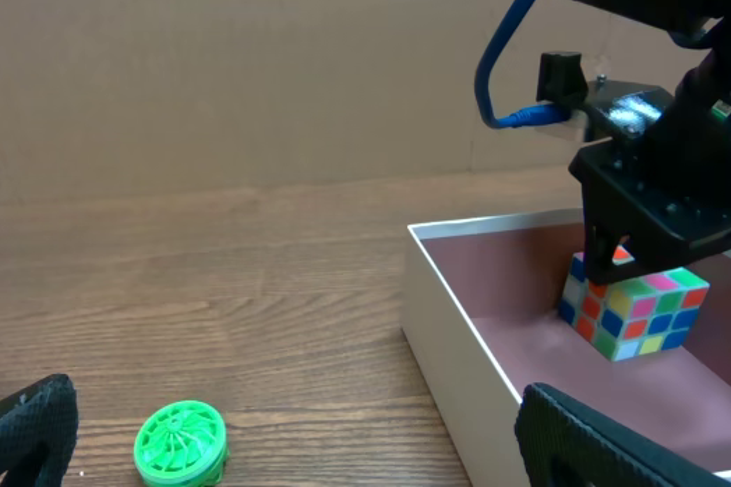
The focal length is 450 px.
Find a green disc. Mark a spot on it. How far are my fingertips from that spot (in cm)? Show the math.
Where the fingertips would meet: at (295, 398), depth ≈ 9.5 cm
Green disc: at (182, 437), depth ≈ 25.0 cm
Ahead = object depth - fingertip depth = 25.0 - 9.5 = 15.5 cm
Right of the fingertips ≈ -6.5 cm
Down from the fingertips ≈ 7.7 cm
Distance = sqrt(ahead^2 + right^2 + down^2) = sqrt(15.5^2 + (-6.5)^2 + 7.7^2) = 18.5 cm
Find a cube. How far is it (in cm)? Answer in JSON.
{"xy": [631, 314], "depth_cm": 29.1}
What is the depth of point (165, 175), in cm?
59.2
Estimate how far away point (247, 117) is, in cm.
55.9
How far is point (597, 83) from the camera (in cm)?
27.6
